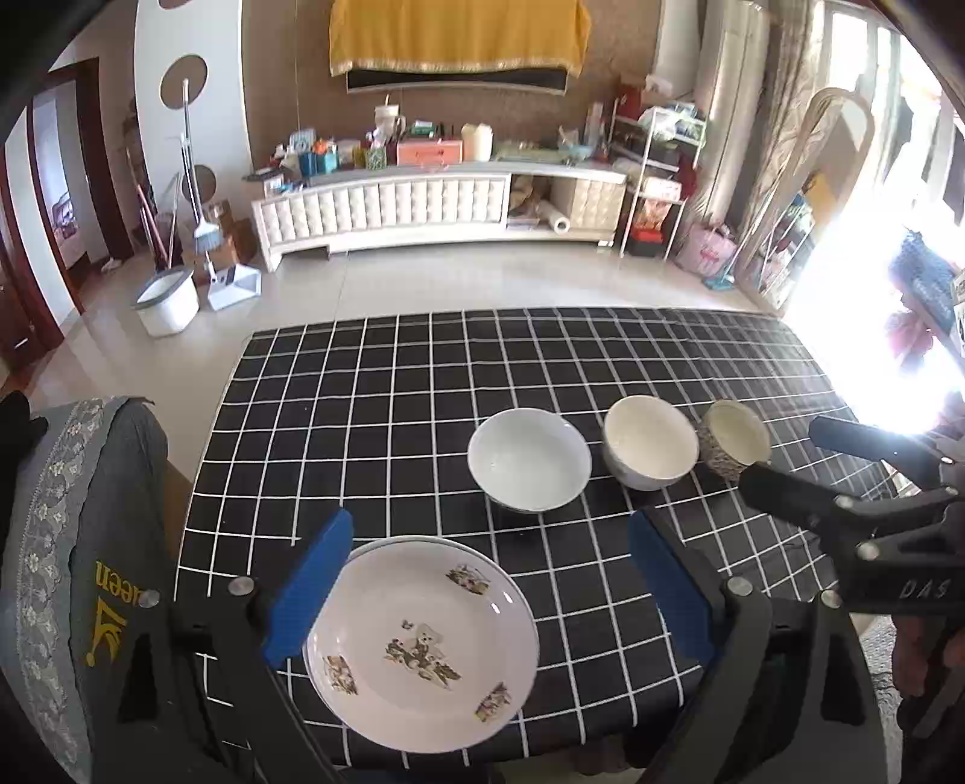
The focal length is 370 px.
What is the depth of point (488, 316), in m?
0.573
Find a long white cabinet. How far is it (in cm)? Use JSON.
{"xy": [435, 205], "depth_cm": 144.3}
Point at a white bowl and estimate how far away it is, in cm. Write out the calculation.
Location: (529, 459)
Opposite edges: (491, 498), (568, 421)
Size in pixels = √((568 − 491)² + (498 − 421)²) = 109 px
True size ≈ 11.0 cm
Depth = focal length × true size ÷ size in pixels = 370 × 11.0 ÷ 109 = 37.3 cm
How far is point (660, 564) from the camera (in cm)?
8.6
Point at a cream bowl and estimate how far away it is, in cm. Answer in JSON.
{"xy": [650, 442], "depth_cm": 40.9}
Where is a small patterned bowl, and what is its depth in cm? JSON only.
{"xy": [734, 439], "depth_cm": 39.9}
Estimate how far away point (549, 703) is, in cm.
23.8
